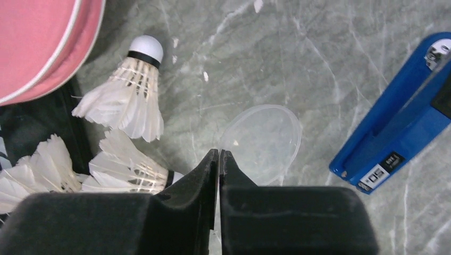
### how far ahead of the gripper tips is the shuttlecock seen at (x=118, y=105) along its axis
1.3 in

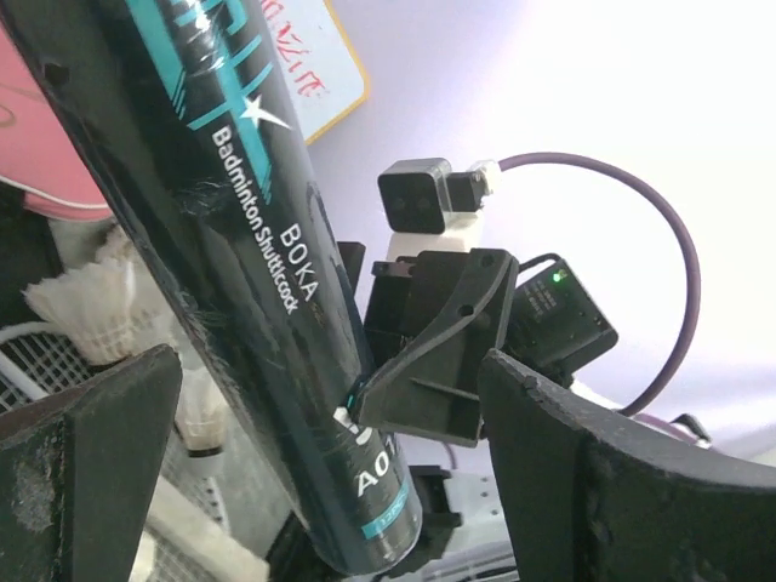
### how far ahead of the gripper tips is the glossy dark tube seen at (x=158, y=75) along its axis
1.6 in

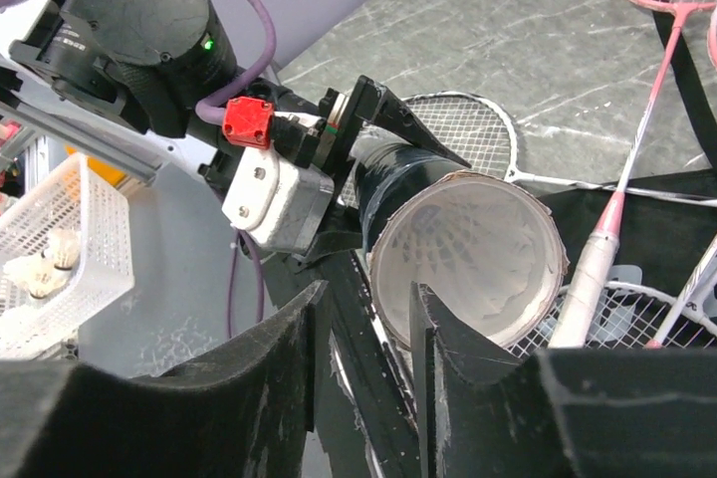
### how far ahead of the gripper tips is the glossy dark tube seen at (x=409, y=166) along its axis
3.6 in

